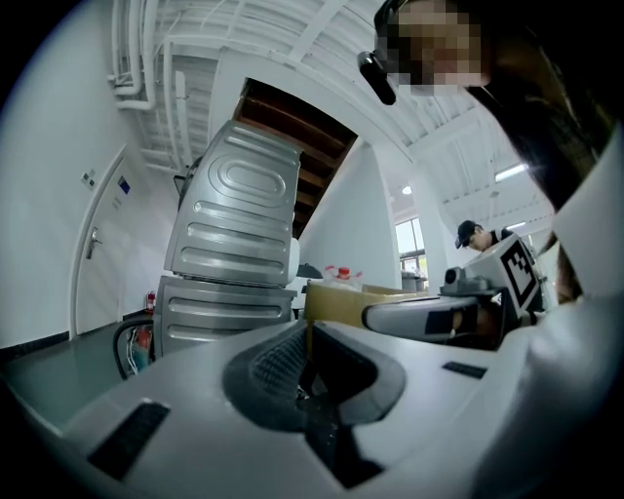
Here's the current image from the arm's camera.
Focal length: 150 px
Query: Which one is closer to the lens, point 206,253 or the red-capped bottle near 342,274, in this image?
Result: Point 206,253
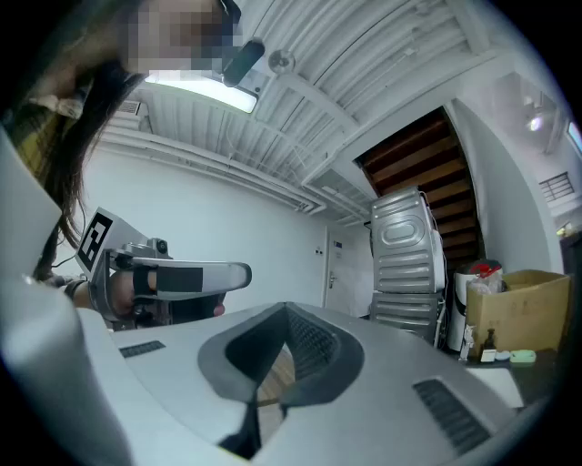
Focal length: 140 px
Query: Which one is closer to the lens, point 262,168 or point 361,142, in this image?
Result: Point 361,142
